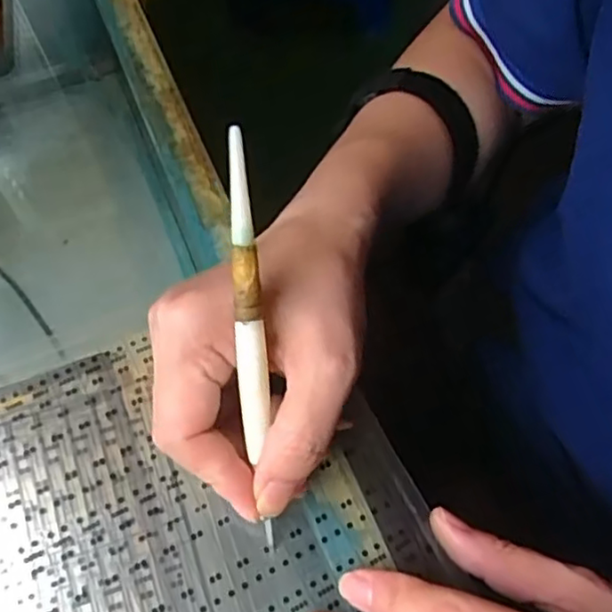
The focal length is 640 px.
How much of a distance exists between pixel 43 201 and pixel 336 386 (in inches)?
15.94

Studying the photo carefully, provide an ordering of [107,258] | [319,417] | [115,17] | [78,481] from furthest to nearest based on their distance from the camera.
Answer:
[107,258] → [115,17] → [78,481] → [319,417]

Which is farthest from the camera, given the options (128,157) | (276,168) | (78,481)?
(276,168)

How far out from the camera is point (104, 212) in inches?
20.76

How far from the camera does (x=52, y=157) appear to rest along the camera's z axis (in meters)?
0.557

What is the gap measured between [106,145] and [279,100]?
118.0 cm

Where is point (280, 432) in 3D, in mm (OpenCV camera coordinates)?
(-9, 43, 217)

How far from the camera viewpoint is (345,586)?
0.753 ft

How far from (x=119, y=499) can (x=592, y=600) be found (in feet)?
0.579

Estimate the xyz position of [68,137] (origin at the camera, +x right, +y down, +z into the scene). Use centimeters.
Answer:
(-20.7, -14.7, 56.8)

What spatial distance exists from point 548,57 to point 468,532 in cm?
22.3

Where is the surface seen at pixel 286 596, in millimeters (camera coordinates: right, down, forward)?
(-7, 106, 232)

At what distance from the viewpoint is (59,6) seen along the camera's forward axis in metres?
0.554

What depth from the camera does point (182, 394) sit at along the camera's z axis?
8.39 inches

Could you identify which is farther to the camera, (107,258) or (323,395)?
(107,258)

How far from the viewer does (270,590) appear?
0.766 ft

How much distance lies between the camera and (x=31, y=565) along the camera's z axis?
234 mm

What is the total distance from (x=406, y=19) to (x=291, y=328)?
1.686 m

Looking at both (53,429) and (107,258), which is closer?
(53,429)

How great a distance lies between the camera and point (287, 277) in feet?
0.745

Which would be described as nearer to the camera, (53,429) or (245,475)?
(245,475)

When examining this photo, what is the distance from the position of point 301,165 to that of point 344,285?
5.219 feet

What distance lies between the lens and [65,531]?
0.789ft
